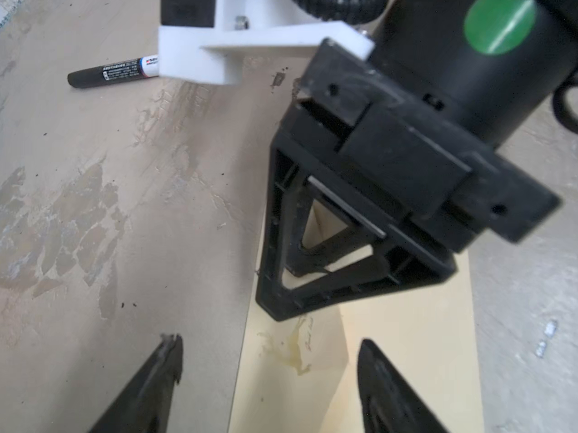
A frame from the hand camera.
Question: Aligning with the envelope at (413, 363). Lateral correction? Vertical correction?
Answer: right by 0.067 m; down by 0.046 m

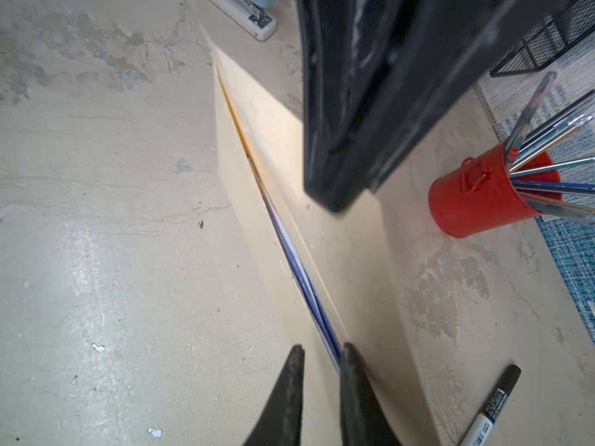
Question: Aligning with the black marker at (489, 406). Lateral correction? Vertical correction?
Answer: right by 0.207 m; down by 0.247 m

